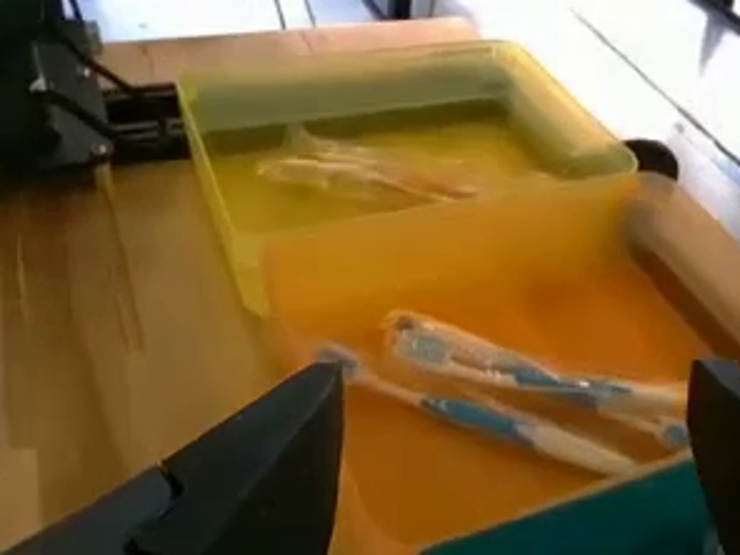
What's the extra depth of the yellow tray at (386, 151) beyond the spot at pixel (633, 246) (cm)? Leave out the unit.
7.7
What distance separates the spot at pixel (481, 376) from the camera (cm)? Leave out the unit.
41.6
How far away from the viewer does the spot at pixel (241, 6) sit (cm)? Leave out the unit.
266.5
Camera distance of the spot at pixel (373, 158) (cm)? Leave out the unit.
56.4
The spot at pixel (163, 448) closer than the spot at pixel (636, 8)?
Yes.
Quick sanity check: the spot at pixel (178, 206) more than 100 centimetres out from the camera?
No.
